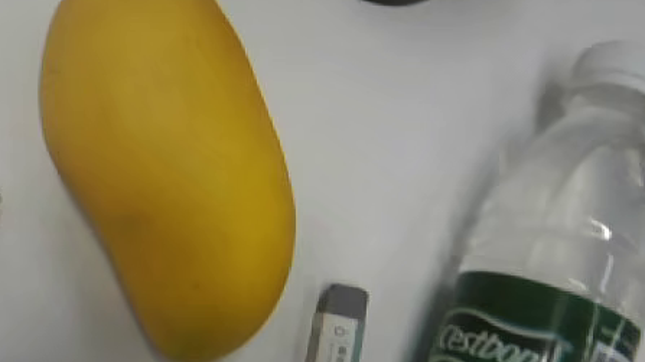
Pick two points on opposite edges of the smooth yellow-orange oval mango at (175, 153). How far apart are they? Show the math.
Actual span: about 6.1 cm
Endpoints: (78, 202), (266, 108)
Span in the image = sqrt((266 - 78)^2 + (202 - 108)^2) = 210 px
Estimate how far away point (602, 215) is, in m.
0.219
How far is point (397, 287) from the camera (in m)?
0.259
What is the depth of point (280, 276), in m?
0.203
